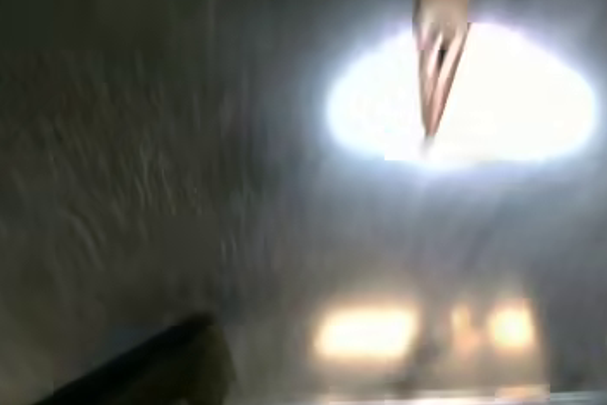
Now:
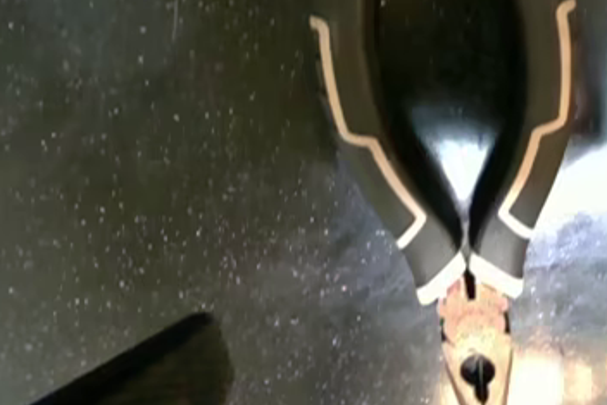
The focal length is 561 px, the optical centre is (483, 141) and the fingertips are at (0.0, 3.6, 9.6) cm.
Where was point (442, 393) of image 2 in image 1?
[401, 49]
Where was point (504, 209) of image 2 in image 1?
out of view
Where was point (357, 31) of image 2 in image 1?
out of view
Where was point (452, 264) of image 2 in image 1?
out of view
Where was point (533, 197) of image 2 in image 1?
out of view
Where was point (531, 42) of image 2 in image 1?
out of view
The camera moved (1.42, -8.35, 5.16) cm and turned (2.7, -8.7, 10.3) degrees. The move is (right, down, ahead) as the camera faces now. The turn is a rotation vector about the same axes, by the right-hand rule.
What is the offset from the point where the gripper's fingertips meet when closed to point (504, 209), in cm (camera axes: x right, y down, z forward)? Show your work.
Same point in image 1: out of view, so can't triangulate
Estimated depth ≈ 12.8 cm
Right of the camera = (x - centre x) * depth / focal length = (504 - 483) * 12.8 / 561 = 0.5 cm
Down from the camera = (y - centre y) * depth / focal length = (209 - 141) * 12.8 / 561 = 1.6 cm
From the fingertips = (right, down, depth) - fingertips = (0.5, 1.6, 12.8) - (0.0, 3.6, 9.6) = (0.5, -2.0, 3.2) cm
Would the fingertips close on that exact spot? no
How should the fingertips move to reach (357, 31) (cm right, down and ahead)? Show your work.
Same point in image 1: out of view, so can't triangulate
Estimated depth ≈ 11.5 cm
Right of the camera = (x - centre x) * depth / focal length = (357 - 483) * 11.5 / 561 = -2.6 cm
Down from the camera = (y - centre y) * depth / focal length = (31 - 141) * 11.5 / 561 = -2.3 cm
From the fingertips = (right, down, depth) - fingertips = (-2.6, -2.3, 11.5) - (0.0, 3.6, 9.6) = (-2.6, -5.9, 1.9) cm
Would the fingertips close on that exact spot? no
